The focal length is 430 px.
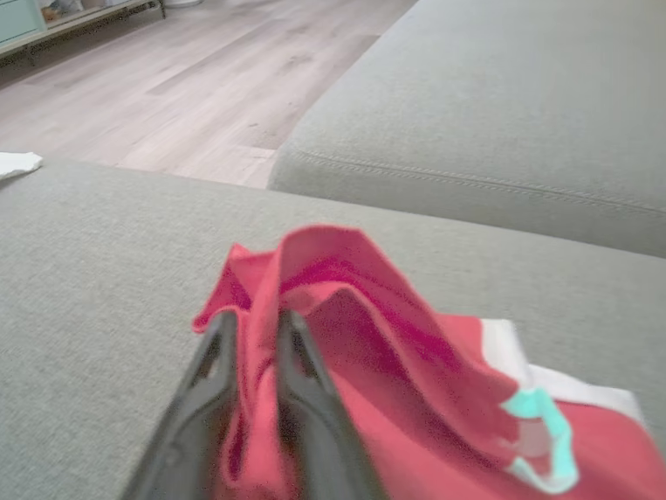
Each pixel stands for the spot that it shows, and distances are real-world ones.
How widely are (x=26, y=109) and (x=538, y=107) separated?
5.957ft

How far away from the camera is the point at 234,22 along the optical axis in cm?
249.9

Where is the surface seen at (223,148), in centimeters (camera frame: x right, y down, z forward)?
(-32.4, -30.3, 127.8)

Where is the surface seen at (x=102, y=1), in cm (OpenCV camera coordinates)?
(-123.0, -134.6, 223.2)

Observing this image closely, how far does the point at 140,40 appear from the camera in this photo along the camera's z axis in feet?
7.547

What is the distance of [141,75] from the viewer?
1.824 metres

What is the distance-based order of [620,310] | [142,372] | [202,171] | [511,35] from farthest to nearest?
[202,171], [511,35], [620,310], [142,372]

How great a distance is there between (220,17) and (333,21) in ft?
2.325

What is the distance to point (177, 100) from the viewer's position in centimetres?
158.0

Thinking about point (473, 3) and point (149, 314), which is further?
point (473, 3)

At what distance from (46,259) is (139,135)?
3.994 ft

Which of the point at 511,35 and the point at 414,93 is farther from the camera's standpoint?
the point at 511,35

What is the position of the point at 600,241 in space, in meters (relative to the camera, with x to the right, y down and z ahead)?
(0.239, -0.006, 0.441)

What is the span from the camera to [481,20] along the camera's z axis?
0.812 m

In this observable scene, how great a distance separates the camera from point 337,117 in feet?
1.814

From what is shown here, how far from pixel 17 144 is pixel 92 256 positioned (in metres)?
1.427

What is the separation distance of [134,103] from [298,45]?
2.796 ft

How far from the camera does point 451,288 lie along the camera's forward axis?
0.271m

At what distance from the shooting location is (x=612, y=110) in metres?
0.526

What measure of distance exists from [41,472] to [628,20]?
1006mm

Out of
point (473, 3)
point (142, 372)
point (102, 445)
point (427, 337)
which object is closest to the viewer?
point (427, 337)

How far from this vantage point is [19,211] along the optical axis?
337 millimetres

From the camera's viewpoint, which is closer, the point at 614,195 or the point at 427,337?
the point at 427,337
